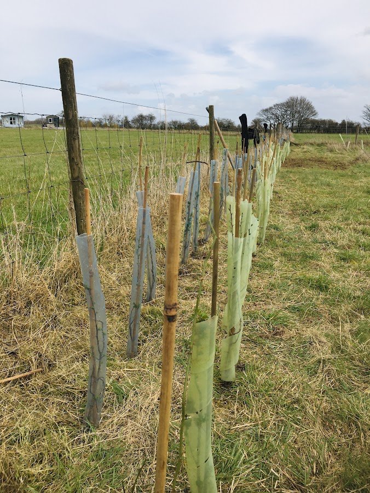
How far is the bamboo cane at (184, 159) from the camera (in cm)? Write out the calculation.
Endpoints: (185, 141), (182, 176)
Actual size ≈ 30.5 cm
Size in pixels = √((185 − 182)² + (176 − 141)²) = 35 px
Focal length ≈ 340 px
Distance from the camera = focal length × actual size ÷ size in pixels = 340 × 30.5 ÷ 35 = 296.3 cm
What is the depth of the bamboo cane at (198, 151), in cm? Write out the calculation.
Endpoints: (198, 134), (196, 168)
Actual size ≈ 33.7 cm
Size in pixels = √((198 − 196)² + (168 − 134)²) = 34 px
Distance from the camera = focal length × actual size ÷ size in pixels = 340 × 33.7 ÷ 34 = 337.0 cm
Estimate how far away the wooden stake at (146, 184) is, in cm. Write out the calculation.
Endpoints: (147, 165), (144, 209)
Actual size ≈ 26.4 cm
Size in pixels = √((147 − 144)² + (209 − 165)²) = 44 px
Distance from the camera = focal length × actual size ÷ size in pixels = 340 × 26.4 ÷ 44 = 204.0 cm
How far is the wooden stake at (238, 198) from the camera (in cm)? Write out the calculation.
Endpoints: (239, 168), (236, 237)
Actual size ≈ 32.1 cm
Size in pixels = √((239 − 236)² + (237 − 168)²) = 69 px
Distance from the camera = focal length × actual size ÷ size in pixels = 340 × 32.1 ÷ 69 = 158.2 cm
